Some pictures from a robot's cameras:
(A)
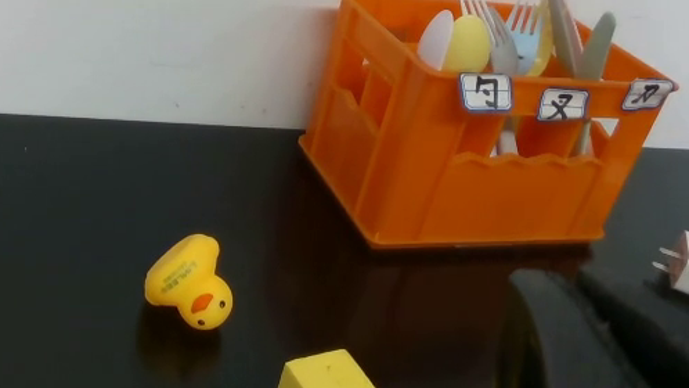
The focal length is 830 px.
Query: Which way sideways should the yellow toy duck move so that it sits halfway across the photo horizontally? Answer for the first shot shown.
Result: right
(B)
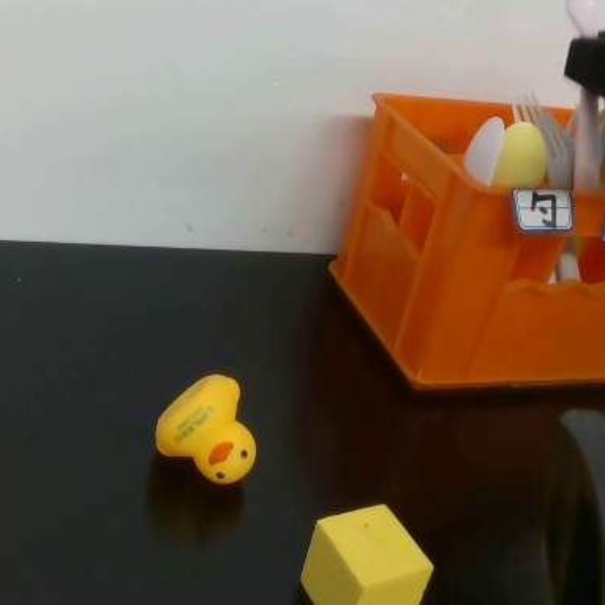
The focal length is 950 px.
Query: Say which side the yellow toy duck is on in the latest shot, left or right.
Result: left
